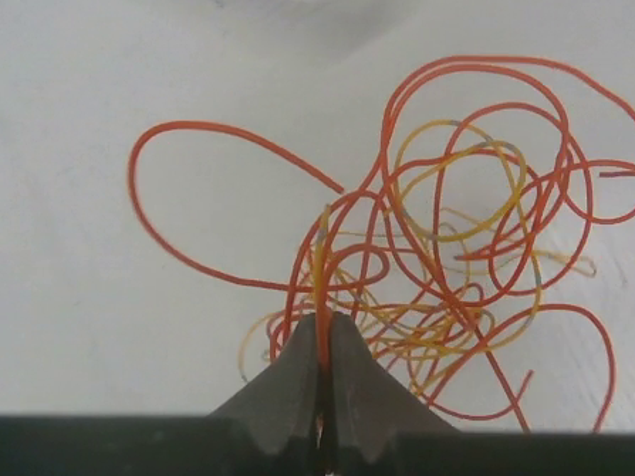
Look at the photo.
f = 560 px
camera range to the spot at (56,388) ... 454 mm
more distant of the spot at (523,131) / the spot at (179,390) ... The spot at (179,390)
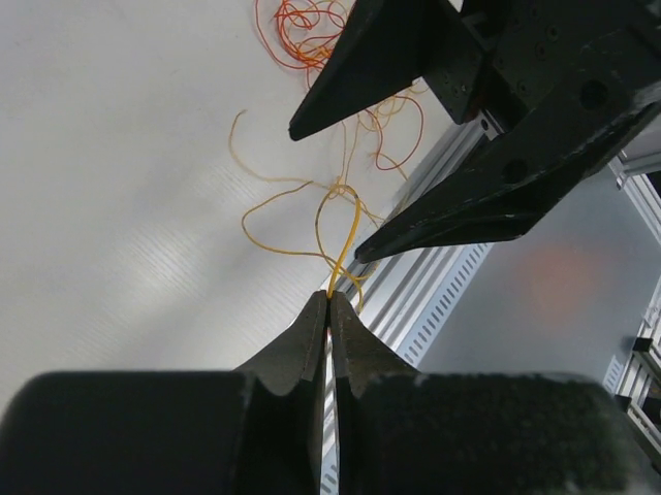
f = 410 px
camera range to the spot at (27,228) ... 336 mm
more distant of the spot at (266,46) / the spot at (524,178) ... The spot at (266,46)
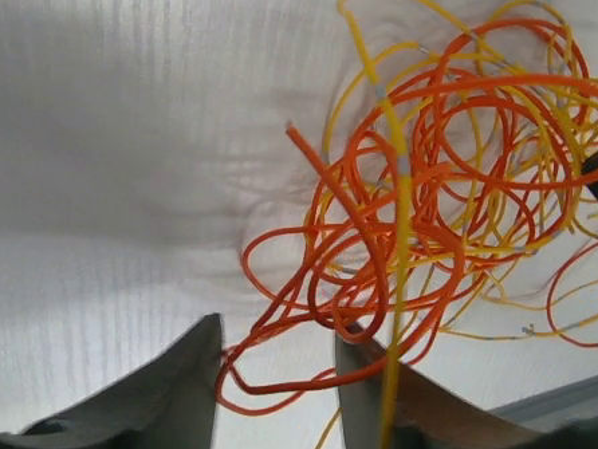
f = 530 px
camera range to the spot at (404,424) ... 73 mm
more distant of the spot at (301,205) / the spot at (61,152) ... The spot at (301,205)
